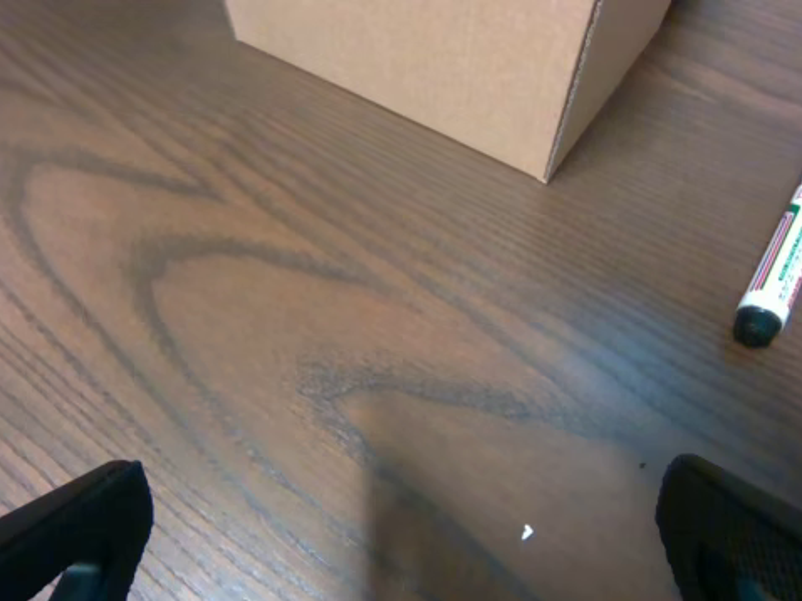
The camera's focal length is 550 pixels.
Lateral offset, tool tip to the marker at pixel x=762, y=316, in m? In the left-right direction, the marker at pixel x=762, y=316 is displaced from the claw by 0.13 m right.
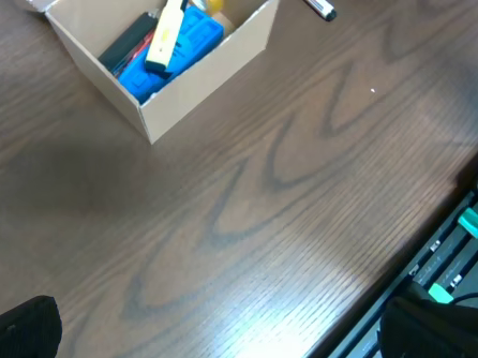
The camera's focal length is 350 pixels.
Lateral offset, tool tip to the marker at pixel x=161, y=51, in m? In the left-right direction, the marker at pixel x=161, y=51 is displaced from the claw by 0.06 m left.
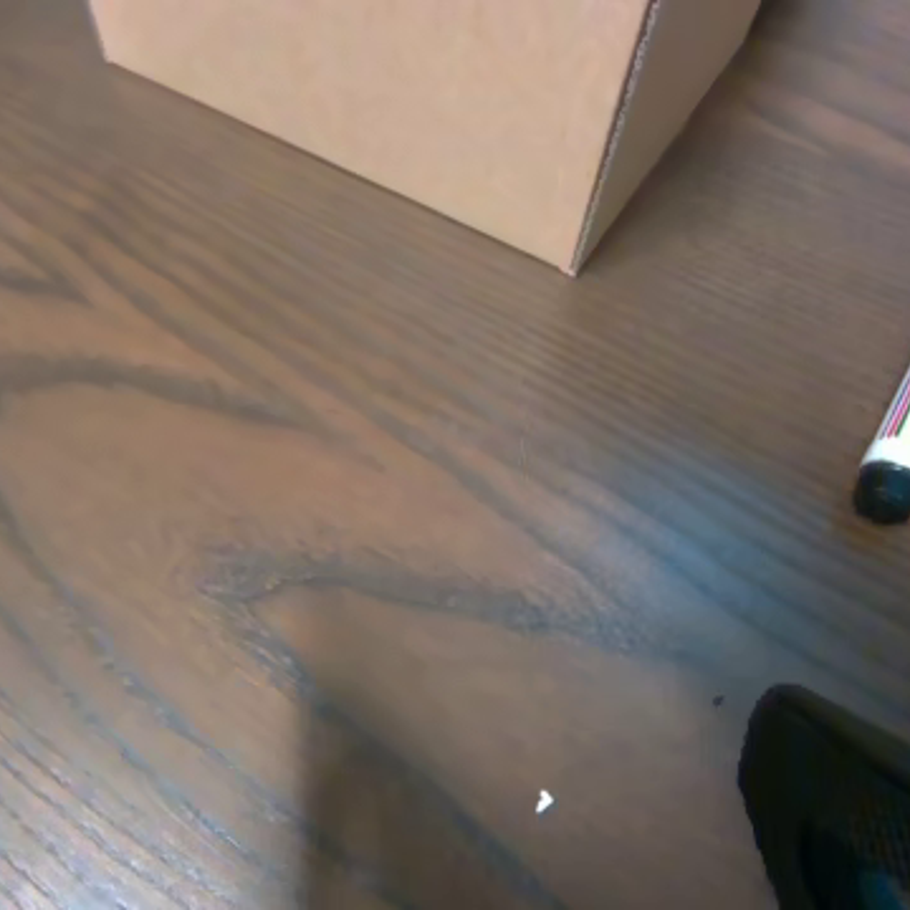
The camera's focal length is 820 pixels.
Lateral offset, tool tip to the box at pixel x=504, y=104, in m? In the left-right direction, the box at pixel x=504, y=104 is displaced from the claw by 0.04 m right.
